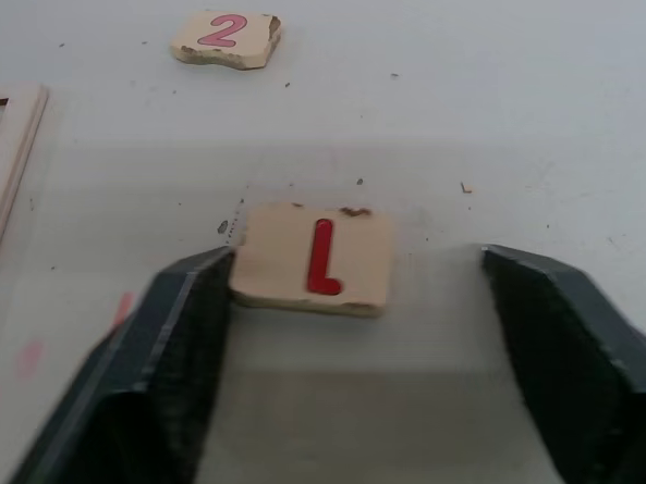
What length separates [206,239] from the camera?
0.348 ft

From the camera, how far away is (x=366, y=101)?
13.7 cm

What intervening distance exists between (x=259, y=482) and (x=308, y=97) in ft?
0.358

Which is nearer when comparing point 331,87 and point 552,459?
point 552,459

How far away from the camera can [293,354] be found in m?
0.089

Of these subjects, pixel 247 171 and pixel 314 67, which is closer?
pixel 247 171

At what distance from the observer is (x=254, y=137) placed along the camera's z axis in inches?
5.01

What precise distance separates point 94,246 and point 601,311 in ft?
0.358

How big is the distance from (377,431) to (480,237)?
53mm

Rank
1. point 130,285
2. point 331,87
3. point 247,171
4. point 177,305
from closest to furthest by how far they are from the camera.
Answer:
point 177,305 < point 130,285 < point 247,171 < point 331,87

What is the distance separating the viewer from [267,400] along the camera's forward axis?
0.275ft

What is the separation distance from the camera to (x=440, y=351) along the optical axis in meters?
0.090

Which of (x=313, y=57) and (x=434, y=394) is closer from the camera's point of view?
(x=434, y=394)

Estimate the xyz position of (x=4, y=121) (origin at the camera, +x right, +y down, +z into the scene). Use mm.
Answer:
(-98, -37, 129)

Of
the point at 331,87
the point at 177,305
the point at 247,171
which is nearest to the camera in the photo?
the point at 177,305

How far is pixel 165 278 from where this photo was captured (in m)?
0.083

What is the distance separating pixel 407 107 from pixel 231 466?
0.362 feet

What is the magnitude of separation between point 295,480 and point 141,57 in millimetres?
145

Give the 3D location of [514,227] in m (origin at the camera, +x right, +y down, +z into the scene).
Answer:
(0.048, -0.004, 0.109)

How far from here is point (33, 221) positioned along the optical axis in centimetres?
11.0

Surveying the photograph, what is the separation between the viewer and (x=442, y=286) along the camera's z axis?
0.099 m

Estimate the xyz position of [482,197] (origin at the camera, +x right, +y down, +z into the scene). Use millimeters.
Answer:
(42, -12, 114)

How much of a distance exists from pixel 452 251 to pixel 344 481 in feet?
0.184
